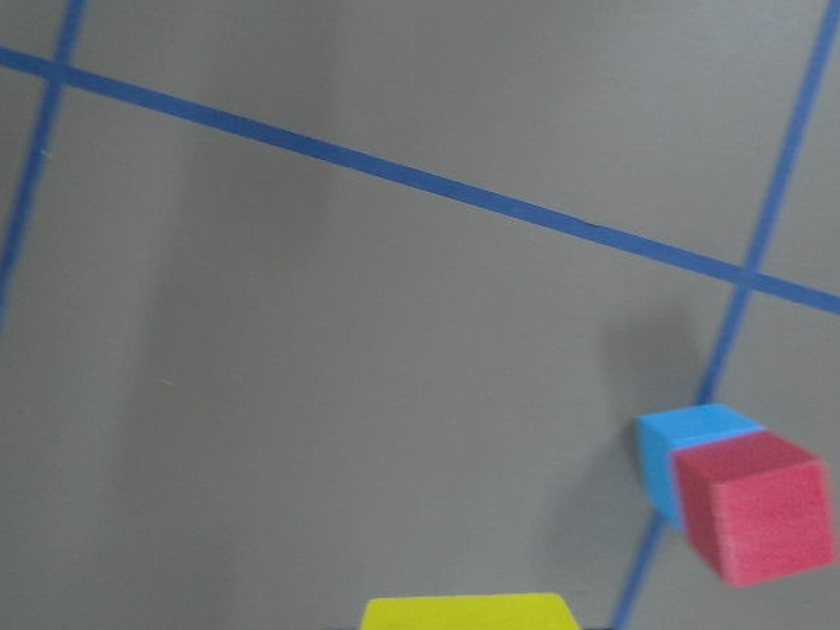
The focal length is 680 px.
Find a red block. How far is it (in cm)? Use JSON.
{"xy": [757, 505], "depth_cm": 30.8}
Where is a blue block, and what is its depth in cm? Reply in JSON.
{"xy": [666, 432], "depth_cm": 36.1}
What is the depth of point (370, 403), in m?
0.387
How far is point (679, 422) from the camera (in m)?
0.370
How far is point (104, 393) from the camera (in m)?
0.385
